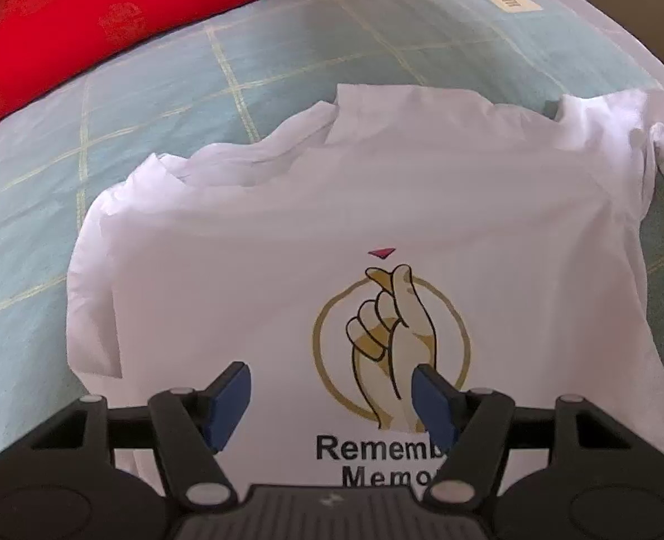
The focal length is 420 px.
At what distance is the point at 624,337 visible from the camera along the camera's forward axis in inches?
8.63

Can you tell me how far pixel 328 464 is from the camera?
0.198m

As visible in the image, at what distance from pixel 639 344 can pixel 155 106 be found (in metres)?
0.430

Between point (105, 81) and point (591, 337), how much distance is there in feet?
1.628

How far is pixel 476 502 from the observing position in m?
0.056

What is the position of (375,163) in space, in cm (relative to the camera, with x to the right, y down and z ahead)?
(3.1, -7.6, 28.8)

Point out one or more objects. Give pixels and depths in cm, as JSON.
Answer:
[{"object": "bed", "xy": [28, 210], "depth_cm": 29.2}]

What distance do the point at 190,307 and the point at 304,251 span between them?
7.9 centimetres

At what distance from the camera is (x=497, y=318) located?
231mm

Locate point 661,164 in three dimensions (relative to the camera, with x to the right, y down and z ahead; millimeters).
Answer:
(314, -102, 295)

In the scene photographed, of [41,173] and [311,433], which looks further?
[41,173]

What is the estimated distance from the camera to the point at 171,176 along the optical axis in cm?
29.2

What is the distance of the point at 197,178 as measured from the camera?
0.290 metres

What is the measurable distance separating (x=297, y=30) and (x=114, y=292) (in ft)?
1.029

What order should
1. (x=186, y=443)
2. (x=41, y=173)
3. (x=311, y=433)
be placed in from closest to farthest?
(x=186, y=443)
(x=311, y=433)
(x=41, y=173)

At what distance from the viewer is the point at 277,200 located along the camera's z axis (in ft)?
0.905

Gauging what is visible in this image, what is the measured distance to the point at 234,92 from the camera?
1.100ft

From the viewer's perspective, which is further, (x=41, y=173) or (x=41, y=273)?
(x=41, y=173)
